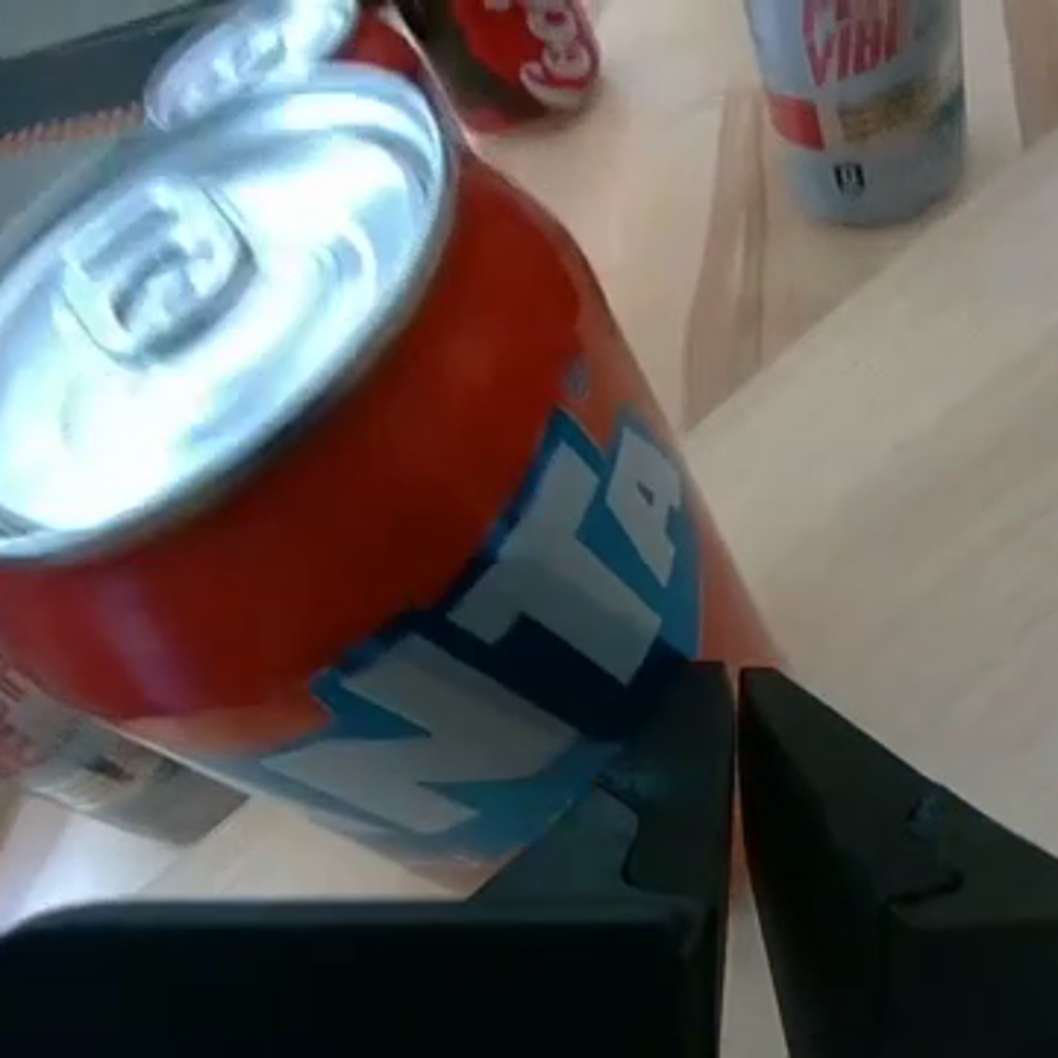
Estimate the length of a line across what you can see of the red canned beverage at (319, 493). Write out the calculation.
True size ≈ 5.9 cm
Edges: (63, 695), (593, 279)
Apparent size = √((593 - 63)² + (695 - 279)²) = 674 px
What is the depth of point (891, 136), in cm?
26.8
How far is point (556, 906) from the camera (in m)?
0.04
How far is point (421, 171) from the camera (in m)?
0.08
